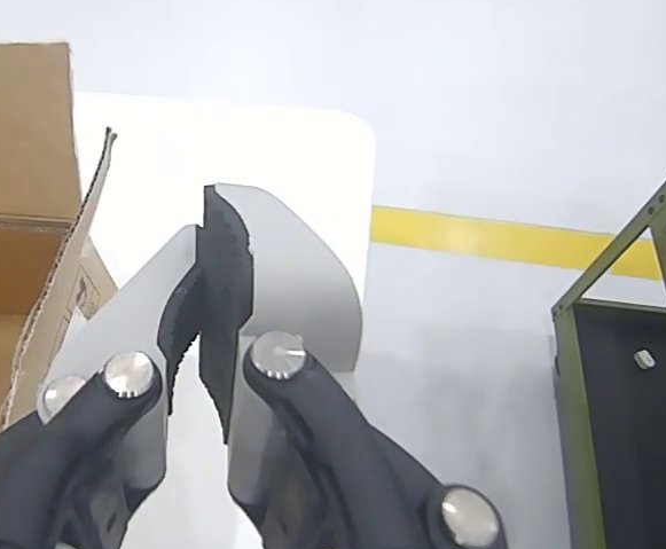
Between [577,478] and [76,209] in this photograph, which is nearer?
[76,209]

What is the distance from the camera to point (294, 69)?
4.608 feet

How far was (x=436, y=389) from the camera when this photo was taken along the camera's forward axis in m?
1.050

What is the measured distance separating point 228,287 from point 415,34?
1533mm

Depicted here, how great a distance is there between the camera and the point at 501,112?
1365 mm

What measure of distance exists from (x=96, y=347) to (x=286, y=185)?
42.4 cm

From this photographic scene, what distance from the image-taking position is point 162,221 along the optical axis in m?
0.480

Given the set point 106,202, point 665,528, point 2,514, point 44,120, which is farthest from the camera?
point 665,528

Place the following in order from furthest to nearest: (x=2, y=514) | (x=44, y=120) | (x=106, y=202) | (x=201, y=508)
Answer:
1. (x=106, y=202)
2. (x=201, y=508)
3. (x=44, y=120)
4. (x=2, y=514)

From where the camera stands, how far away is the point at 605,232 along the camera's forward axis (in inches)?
48.29

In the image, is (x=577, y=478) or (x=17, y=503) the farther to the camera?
(x=577, y=478)

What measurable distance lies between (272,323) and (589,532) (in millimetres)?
936

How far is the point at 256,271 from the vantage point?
105 mm

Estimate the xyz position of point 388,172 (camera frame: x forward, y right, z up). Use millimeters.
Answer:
(1264, 110, 225)

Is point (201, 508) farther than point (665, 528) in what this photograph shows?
No

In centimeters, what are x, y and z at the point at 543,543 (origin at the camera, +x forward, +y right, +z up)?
(96.7, 32.4, -42.6)

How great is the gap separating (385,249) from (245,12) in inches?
33.34

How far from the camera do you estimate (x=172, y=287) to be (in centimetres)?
11.0

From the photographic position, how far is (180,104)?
54.3cm

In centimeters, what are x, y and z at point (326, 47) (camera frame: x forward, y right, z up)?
(144.8, -2.5, 60.0)

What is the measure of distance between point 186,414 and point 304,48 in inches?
49.11

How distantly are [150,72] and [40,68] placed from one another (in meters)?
1.217

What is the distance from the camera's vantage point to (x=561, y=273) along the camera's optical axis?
46.30 inches
